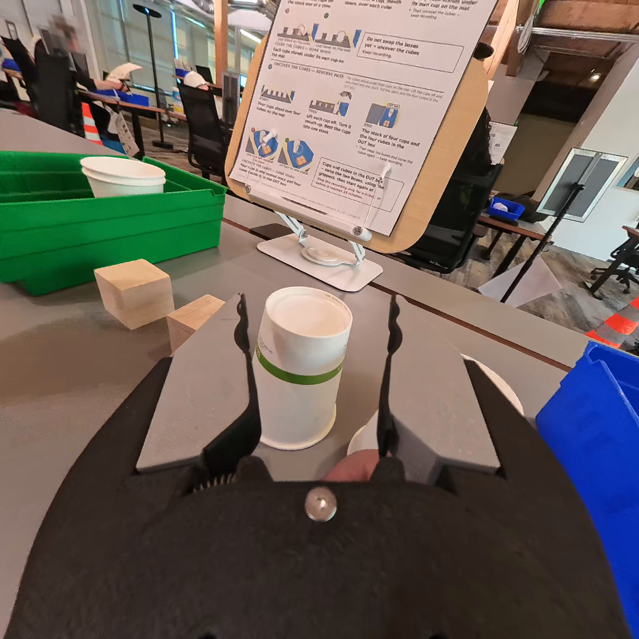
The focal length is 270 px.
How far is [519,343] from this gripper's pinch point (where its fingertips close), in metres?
0.434

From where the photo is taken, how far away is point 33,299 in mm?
294

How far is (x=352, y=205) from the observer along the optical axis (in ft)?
1.220

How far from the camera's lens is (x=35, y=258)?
0.276m

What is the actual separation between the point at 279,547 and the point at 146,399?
0.174 feet

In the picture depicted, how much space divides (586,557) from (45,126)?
1659 mm

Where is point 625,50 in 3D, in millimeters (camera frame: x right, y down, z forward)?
(5062, -4446, 4430)

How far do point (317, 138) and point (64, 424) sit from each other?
425mm

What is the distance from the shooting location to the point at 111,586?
40 mm

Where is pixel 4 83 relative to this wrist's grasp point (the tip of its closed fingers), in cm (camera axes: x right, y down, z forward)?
(-450.4, -335.9, 367.7)

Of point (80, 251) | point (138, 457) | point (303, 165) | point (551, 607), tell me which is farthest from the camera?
point (303, 165)

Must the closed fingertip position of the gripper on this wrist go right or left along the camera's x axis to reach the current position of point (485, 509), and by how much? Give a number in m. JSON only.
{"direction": "right", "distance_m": 0.033}

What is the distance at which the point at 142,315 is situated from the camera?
28.9cm

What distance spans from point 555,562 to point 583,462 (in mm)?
242

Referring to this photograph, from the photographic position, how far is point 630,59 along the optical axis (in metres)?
4.125

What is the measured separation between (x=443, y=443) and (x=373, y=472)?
0.019 meters

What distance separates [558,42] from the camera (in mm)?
4900

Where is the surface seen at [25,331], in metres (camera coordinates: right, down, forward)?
(-0.283, 0.011, 0.258)

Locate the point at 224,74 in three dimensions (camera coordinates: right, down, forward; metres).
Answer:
(-0.684, -1.757, 1.924)

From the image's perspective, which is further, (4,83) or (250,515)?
(4,83)

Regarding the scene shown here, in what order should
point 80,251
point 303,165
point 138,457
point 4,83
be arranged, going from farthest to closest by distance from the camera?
point 4,83 → point 303,165 → point 80,251 → point 138,457

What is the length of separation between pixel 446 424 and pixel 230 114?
2.635 metres

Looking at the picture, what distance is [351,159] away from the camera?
36.8 cm

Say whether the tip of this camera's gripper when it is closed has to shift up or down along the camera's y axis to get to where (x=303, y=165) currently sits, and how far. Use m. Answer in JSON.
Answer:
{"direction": "up", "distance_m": 0.212}

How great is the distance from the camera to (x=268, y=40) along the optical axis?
392 millimetres

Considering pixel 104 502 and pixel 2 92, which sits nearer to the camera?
pixel 104 502
